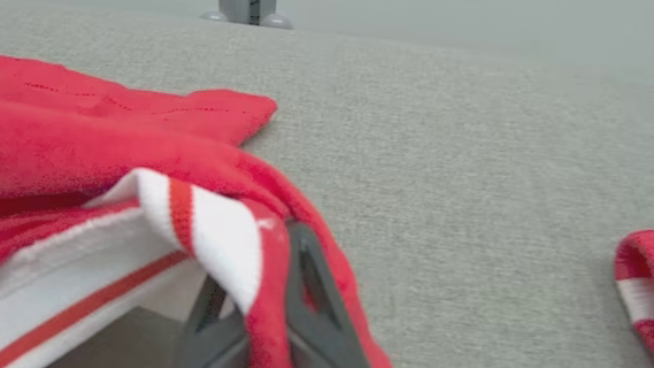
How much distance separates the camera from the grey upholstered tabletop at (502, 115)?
Approx. 30.1 centimeters.
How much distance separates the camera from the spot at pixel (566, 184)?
Approx. 25.7 centimeters.
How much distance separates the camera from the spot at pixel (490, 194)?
Approx. 24.3 centimeters.
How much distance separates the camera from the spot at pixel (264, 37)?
Approx. 33.9 centimeters.
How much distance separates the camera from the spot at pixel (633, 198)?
Approx. 25.9 centimeters.
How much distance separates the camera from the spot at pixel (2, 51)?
Approx. 28.1 centimeters.
